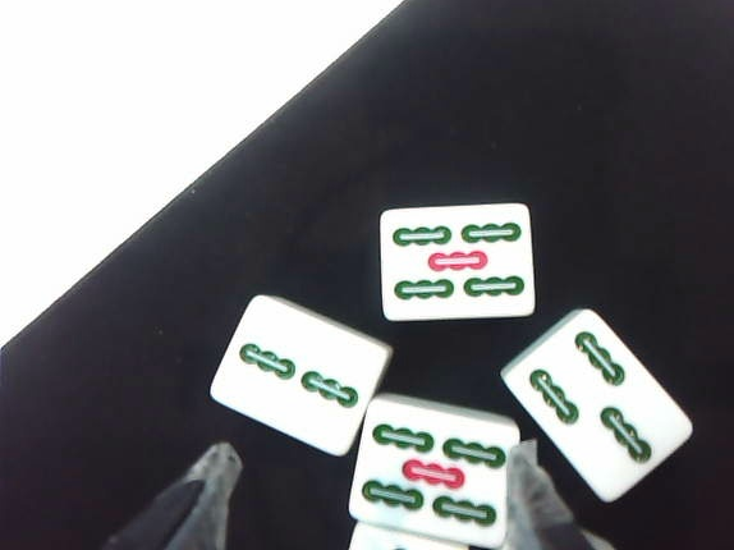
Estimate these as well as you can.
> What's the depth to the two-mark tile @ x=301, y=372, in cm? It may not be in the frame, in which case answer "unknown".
Its depth is about 16.7 centimeters.
